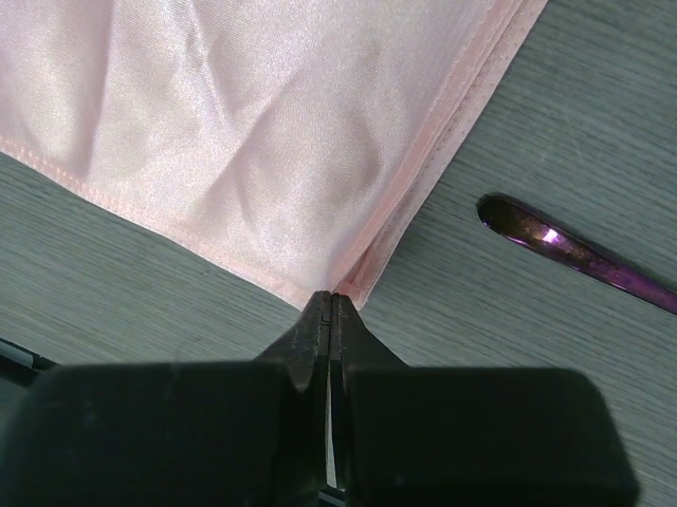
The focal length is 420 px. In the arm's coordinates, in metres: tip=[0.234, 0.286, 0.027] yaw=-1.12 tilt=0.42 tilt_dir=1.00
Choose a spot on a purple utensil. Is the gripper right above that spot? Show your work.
Purple utensil: at (509, 217)
Spot straight below the gripper: (340, 282)
Error right in the image ≈ 0.055 m
Error up in the image ≈ 0.036 m
Image right, in the arm's axes = (cos(yaw), sin(yaw)) = (cos(-1.12), sin(-1.12)) = (0.436, -0.900)
Image up, in the arm's axes = (-sin(yaw), cos(yaw)) = (0.900, 0.436)
Move = error right × image right + error up × image up = 0.055 × (0.436, -0.900) + 0.036 × (0.900, 0.436) = (0.056, -0.034) m
Target = tip + move = (0.234, 0.286) + (0.056, -0.034) = (0.290, 0.252) m
Length of the move = √(0.056² + (-0.034)²) = 0.066 m
Lined up (within 0.02 m)? 0.066 ≥ 0.02, so no
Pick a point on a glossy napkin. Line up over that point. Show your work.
Glossy napkin: at (276, 134)
Spot straight below the gripper: (340, 282)
Error right in the image ≈ -0.021 m
Error up in the image ≈ 0.057 m
Image right, in the arm's axes = (cos(yaw), sin(yaw)) = (cos(-1.12), sin(-1.12)) = (0.436, -0.900)
Image up, in the arm's axes = (-sin(yaw), cos(yaw)) = (0.900, 0.436)
Move = error right × image right + error up × image up = -0.021 × (0.436, -0.900) + 0.057 × (0.900, 0.436) = (0.042, 0.044) m
Target = tip + move = (0.234, 0.286) + (0.042, 0.044) = (0.276, 0.330) m
Length of the move = √(0.042² + 0.044²) = 0.061 m
Lined up already (within 0.02 m)? 0.061 ≥ 0.02, so no
